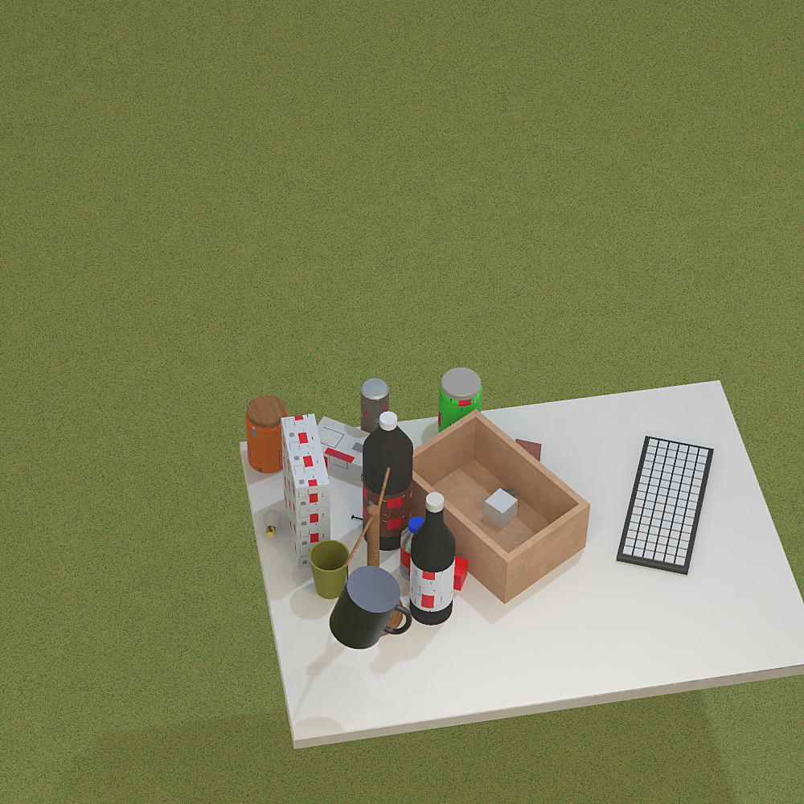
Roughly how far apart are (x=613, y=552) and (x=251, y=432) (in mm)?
692

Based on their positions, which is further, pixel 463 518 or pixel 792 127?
pixel 792 127

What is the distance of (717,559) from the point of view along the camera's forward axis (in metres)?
4.12

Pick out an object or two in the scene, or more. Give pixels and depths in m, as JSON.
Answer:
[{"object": "jar", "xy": [265, 433], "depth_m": 4.150}, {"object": "can", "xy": [373, 403], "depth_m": 4.200}]

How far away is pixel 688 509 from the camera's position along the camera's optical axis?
4.17 metres

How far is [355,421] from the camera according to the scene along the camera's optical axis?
17.662ft

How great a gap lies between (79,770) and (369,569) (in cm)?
128.7

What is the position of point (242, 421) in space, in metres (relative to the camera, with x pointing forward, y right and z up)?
(5.379, -0.376, -0.046)

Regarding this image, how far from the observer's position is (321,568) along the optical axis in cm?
405.2

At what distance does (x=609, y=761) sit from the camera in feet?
15.60

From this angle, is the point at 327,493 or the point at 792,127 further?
the point at 792,127

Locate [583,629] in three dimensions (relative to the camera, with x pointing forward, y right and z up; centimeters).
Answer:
(400.9, 31.8, -39.9)

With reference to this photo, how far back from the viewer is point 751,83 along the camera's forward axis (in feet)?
20.45

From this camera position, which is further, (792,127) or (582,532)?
(792,127)

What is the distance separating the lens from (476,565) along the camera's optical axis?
4.05 metres

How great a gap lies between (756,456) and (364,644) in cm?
184.5

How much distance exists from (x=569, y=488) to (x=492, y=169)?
2.06m

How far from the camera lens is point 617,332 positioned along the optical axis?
18.344 ft
